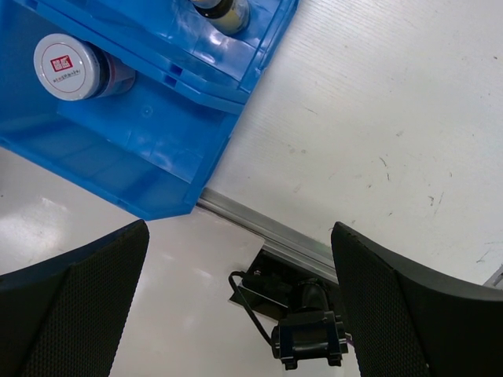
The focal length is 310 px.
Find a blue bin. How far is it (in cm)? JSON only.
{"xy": [144, 148], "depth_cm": 41.5}
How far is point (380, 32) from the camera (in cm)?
34.0
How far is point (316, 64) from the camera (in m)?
0.359
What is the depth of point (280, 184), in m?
0.418
